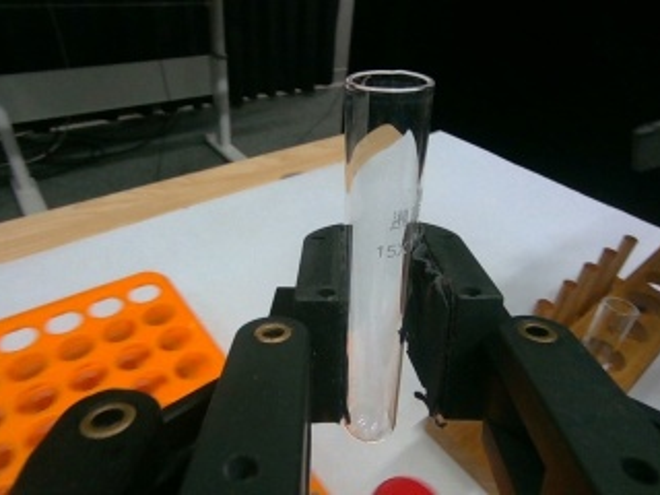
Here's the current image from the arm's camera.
what's the real distance the point at (640,118) to the point at (306,21)
Tell me briefly. -> Close to 191 centimetres.
I'd like the distance from the camera to the point at (267,120). Answer in a sentence. -> I'd say 223 centimetres.
how far between the point at (267,120) and the point at (411,423)
Tell me briefly. -> Around 212 centimetres, point to point.
